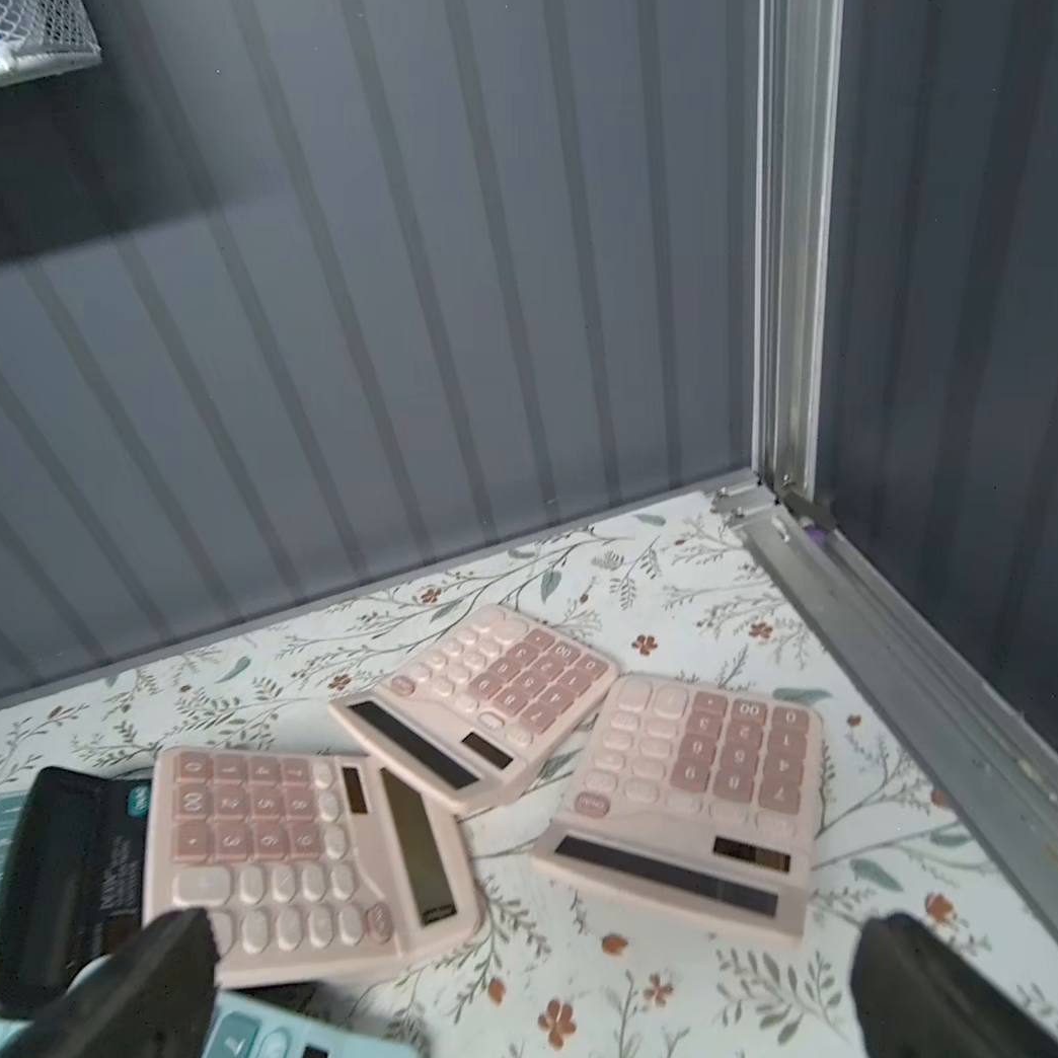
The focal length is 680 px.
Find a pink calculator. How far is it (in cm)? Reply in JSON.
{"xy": [688, 818], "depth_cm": 34.5}
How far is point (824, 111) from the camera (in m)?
0.417
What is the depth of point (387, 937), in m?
0.323
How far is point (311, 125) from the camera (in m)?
0.390
